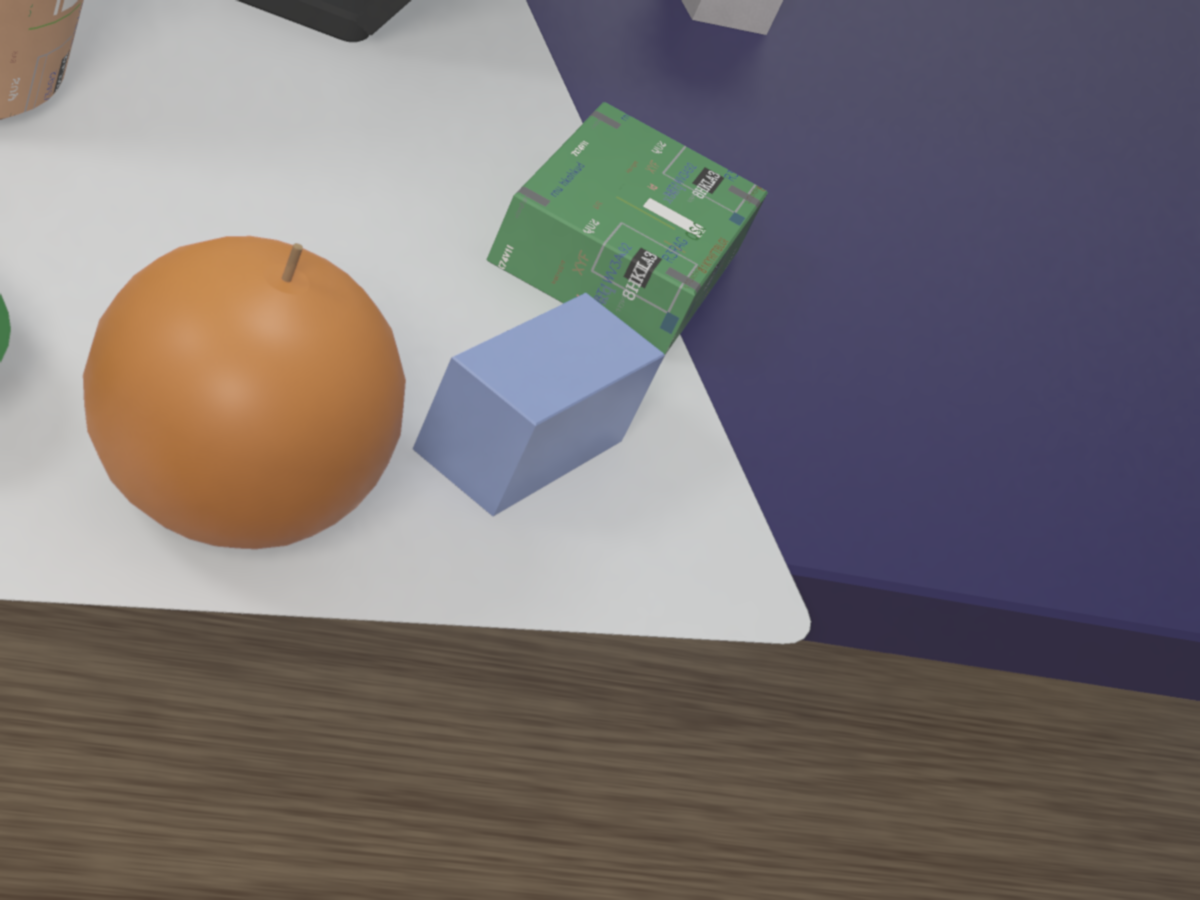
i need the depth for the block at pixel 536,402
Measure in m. 0.582
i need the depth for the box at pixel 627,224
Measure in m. 0.687
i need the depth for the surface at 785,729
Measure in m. 1.657
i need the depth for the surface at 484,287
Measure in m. 0.680
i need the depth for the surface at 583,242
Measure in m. 0.675
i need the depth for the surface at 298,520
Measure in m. 0.518
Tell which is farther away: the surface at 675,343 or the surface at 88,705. surface at 88,705
